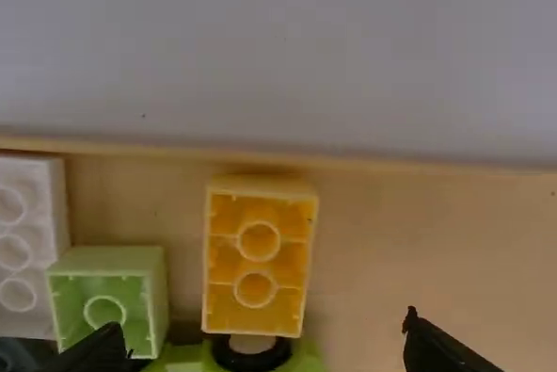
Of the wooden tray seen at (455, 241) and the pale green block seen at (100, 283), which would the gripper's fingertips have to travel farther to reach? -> The wooden tray
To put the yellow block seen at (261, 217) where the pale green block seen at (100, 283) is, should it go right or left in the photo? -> Left
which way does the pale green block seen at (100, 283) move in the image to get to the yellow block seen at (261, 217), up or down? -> Up
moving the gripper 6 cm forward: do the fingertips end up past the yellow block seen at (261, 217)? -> Yep
